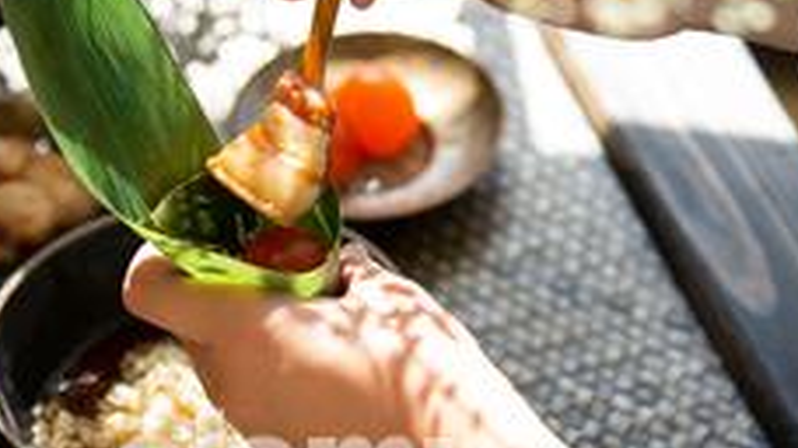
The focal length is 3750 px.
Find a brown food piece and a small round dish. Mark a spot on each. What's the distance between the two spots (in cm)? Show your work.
Brown food piece: pixel (281, 152), depth ~ 156.6 cm
Small round dish: pixel (435, 103), depth ~ 191.7 cm
Gap in the image plane ~ 9.8 cm
Depth gap = 191.7 - 156.6 = 35.1 cm
Straight-line distance = sqrt(gap in the image plane**2 + depth gap**2) = sqrt(9.8**2 + 35.1**2) = 36.4 cm
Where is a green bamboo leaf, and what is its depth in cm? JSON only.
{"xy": [89, 43], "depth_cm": 162.8}
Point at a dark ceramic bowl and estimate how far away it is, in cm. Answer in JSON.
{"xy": [50, 358], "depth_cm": 178.9}
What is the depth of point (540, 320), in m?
1.821
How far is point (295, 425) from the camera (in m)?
1.534
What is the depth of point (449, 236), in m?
1.869
